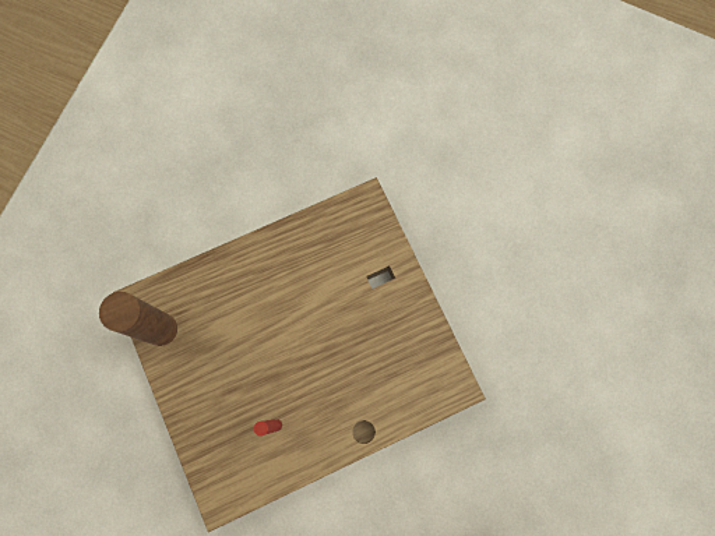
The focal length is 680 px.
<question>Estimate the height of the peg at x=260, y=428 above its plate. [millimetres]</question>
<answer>67</answer>
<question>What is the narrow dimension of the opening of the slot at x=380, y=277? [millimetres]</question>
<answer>8</answer>
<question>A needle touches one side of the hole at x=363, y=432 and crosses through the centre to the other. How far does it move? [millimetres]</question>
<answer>12</answer>
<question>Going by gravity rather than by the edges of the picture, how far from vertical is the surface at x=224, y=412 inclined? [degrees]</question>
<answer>90</answer>
